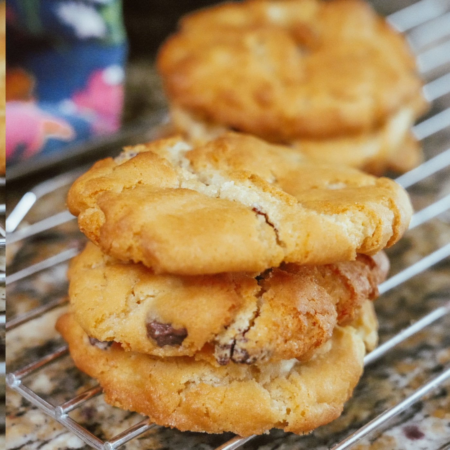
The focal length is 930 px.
Could you estimate how far the golden brown cookie located at <232, 209> is from the camera in inches? Format: JSON
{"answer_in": 8.4}

What's the depth of the chocolate chip located at <165, 334> in this frame in inches? Format: JSON
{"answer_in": 8.4}

Range to the stack of cookies located at <229, 281> in inches? Format: JSON
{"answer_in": 8.6}

Let me check the distance from the chocolate chip located at <165, 334> to the stack of cookies located at <229, 281>. (in inches) Format: JSON
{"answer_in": 0.8}

What's the distance from my viewpoint to the point at <125, 211> in inches? Format: JSON
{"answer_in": 8.4}

Guess how far the point at <384, 207> is from the lens. (in inches) Format: JSON
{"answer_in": 8.8}

camera to the point at <318, 177> distance pls
(in inches) Format: JSON
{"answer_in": 9.5}

